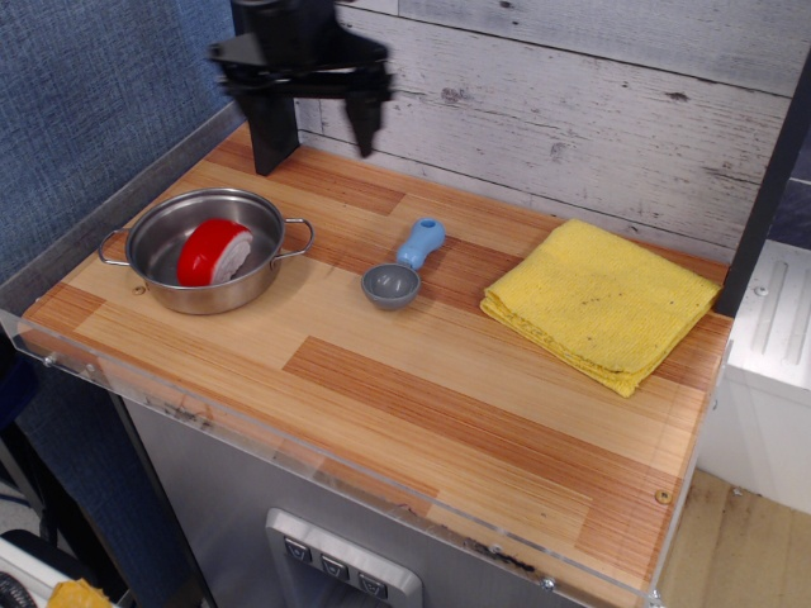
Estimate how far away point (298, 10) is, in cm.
37.3
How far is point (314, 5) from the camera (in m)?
0.391
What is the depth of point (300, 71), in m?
0.400
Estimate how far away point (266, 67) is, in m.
0.404
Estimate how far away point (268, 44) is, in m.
0.390
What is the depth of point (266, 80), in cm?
42.5
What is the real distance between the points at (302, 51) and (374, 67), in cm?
3.8
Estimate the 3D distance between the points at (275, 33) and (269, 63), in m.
0.022
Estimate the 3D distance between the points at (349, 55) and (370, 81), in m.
0.018
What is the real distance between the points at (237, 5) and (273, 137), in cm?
9.9
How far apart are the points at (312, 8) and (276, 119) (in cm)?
8.3
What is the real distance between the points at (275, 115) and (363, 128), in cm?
6.1
